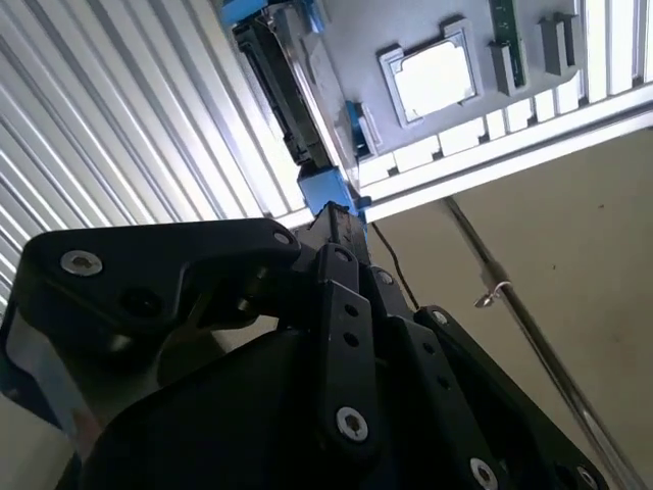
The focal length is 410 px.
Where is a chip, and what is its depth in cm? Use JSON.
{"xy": [435, 77], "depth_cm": 29.3}
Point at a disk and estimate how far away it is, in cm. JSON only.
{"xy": [291, 96], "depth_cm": 17.1}
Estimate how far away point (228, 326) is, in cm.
10.1
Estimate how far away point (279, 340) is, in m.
0.086
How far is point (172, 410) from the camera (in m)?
0.061
